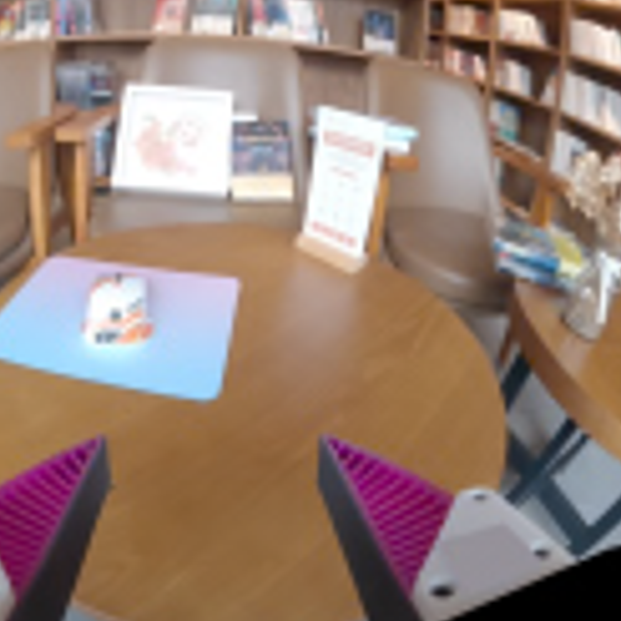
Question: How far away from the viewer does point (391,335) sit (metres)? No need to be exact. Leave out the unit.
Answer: 0.52

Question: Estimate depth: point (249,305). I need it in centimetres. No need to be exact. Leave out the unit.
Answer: 52

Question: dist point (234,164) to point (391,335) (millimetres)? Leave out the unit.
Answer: 705

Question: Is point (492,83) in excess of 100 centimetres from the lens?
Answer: Yes

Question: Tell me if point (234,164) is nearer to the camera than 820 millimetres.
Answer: No

